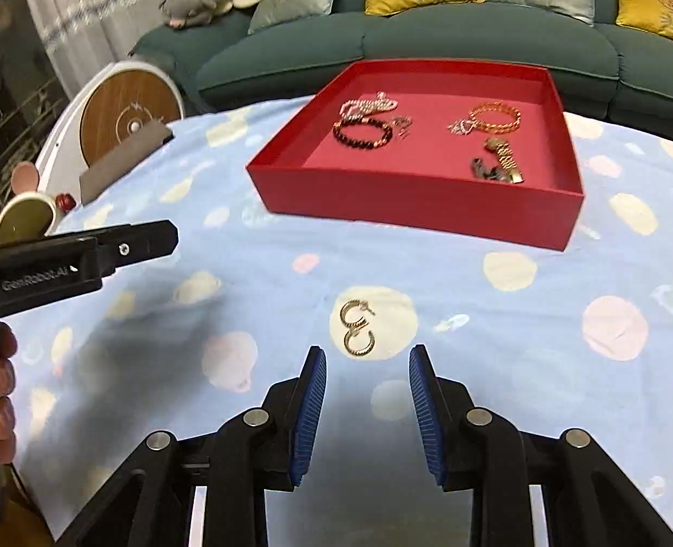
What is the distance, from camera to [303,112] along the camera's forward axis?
0.30 m

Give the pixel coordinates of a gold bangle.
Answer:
[495,117]

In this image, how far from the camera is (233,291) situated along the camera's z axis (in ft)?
0.78

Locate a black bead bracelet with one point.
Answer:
(362,134)

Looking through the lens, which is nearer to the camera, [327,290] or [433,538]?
[433,538]

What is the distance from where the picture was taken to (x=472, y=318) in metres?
0.18

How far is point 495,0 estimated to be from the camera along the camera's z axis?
2.499 feet

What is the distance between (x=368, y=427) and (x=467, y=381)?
2.21 inches

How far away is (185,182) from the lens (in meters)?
0.34

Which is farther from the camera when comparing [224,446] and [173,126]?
[173,126]

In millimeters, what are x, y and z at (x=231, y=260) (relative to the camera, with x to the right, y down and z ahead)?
(-85, -10, 261)

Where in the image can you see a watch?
(500,165)

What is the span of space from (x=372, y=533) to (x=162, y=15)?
5.506 ft

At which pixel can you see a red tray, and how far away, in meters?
(408, 206), 0.214 meters

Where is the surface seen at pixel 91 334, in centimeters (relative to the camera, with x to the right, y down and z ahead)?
(-23.6, 5.9, 25.2)

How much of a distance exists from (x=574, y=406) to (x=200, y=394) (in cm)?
21.7

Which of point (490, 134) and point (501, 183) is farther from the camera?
point (490, 134)

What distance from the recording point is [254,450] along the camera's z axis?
0.07 m

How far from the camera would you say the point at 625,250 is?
0.17m

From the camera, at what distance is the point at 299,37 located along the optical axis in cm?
87.6

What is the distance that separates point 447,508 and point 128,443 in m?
0.20
